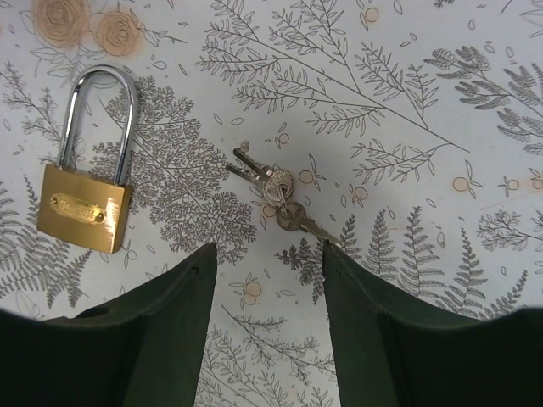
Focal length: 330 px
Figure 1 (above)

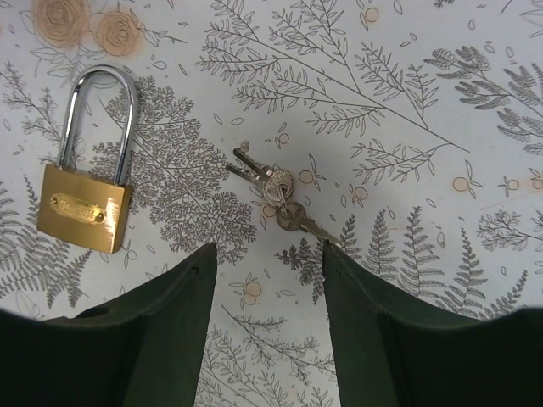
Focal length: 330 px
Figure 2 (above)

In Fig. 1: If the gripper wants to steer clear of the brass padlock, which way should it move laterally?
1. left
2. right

2. right

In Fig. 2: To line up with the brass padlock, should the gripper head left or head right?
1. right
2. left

2. left

